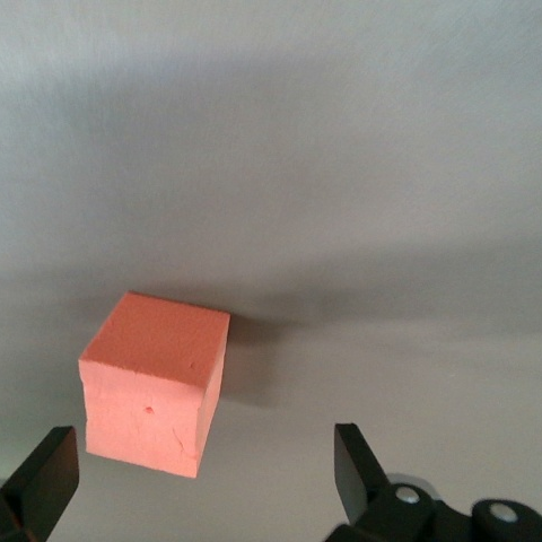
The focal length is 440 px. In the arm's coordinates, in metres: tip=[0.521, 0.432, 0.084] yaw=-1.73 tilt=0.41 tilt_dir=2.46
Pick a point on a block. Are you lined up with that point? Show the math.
Block: at (155, 385)
Where the gripper would land: (244, 319)
Gap right in the image ≈ -0.027 m
Gap up in the image ≈ 0.003 m
Image right, in the arm's axes = (cos(yaw), sin(yaw)) = (cos(-1.73), sin(-1.73)) = (-0.159, -0.987)
Image up, in the arm's axes = (-sin(yaw), cos(yaw)) = (0.987, -0.159)
Move = gap right · image right + gap up · image up = -0.027 · (-0.159, -0.987) + 0.003 · (0.987, -0.159) = (0.007, 0.026) m
New position = tip + move = (0.521, 0.432) + (0.007, 0.026) = (0.528, 0.458) m
Distance to move = √(0.007² + 0.026²) = 0.027 m
Lined up (within 0.02 m)? 0.027 ≥ 0.02, so no
